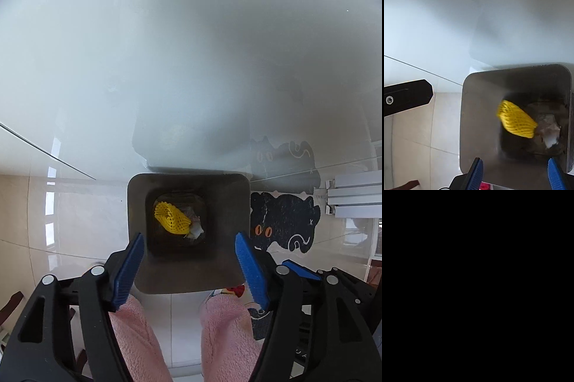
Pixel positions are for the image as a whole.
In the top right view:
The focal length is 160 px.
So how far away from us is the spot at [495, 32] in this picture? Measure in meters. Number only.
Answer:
0.177
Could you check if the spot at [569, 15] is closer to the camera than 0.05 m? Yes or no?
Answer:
No
